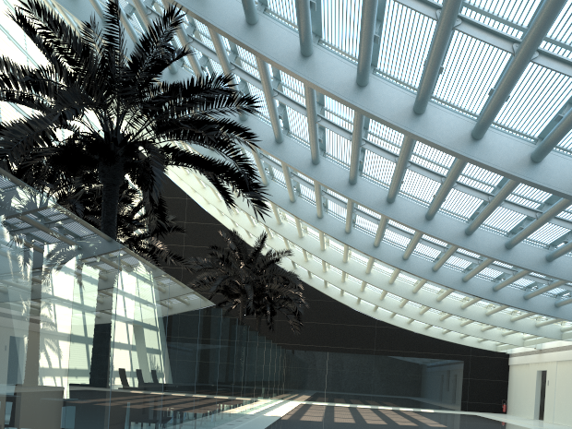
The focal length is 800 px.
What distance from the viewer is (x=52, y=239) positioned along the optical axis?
7.35 metres

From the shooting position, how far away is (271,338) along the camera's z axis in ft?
140

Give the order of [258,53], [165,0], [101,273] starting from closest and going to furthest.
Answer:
1. [101,273]
2. [258,53]
3. [165,0]

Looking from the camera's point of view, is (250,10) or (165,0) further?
(165,0)

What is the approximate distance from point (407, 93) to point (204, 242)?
105 feet

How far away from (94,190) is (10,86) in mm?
7500

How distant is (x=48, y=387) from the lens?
7.23 m

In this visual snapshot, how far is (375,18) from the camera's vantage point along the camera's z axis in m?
10.6

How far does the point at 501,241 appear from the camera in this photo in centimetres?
1821

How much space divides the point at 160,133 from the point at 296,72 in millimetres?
2242

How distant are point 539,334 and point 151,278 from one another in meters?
21.9

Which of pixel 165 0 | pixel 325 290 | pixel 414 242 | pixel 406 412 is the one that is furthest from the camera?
pixel 325 290

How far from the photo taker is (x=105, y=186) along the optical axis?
1321 cm

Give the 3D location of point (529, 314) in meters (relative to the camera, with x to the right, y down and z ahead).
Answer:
(8.26, 3.32, 26.94)

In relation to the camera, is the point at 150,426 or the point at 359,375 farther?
the point at 359,375

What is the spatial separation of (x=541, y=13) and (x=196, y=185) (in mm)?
30022

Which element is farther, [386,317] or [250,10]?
[386,317]

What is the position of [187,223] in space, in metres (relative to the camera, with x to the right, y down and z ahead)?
(-5.26, 0.56, 44.25)

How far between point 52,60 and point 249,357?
12.9 m

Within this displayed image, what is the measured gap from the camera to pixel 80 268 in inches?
320

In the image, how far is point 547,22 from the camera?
8587mm

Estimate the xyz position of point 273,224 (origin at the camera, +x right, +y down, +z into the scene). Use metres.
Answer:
(-0.46, 0.41, 31.01)

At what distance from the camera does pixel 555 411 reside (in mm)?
32136
